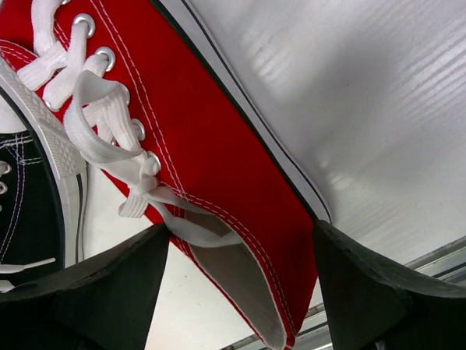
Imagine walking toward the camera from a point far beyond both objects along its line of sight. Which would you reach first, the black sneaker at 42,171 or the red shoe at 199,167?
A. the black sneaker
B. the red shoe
A
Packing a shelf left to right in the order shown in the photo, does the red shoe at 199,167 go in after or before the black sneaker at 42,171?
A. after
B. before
A
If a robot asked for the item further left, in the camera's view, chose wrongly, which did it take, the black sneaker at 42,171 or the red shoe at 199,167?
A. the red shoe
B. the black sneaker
A
